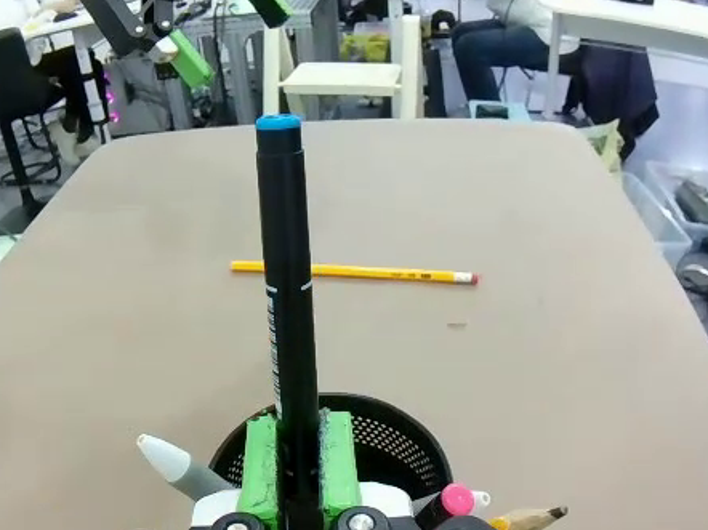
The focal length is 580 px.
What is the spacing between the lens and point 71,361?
365 mm

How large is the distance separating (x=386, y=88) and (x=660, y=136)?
2116mm

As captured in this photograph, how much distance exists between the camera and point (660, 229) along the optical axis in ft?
6.26

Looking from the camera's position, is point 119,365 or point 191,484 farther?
point 119,365

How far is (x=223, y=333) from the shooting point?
0.38 meters

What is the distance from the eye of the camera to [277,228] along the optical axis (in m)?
0.12

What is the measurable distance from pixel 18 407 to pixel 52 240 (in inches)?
8.57

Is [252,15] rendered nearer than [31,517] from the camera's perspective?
No

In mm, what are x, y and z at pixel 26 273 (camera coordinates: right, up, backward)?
(-288, -2, -458)

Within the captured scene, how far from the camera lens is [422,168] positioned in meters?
0.57

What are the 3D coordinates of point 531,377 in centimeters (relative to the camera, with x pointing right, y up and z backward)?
(10.9, -6.6, -34.1)

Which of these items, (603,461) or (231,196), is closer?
(603,461)

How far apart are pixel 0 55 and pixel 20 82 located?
0.459 ft

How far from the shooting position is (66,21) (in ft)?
6.46

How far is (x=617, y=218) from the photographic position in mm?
490

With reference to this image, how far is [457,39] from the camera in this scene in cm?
265.5

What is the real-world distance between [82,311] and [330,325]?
193mm
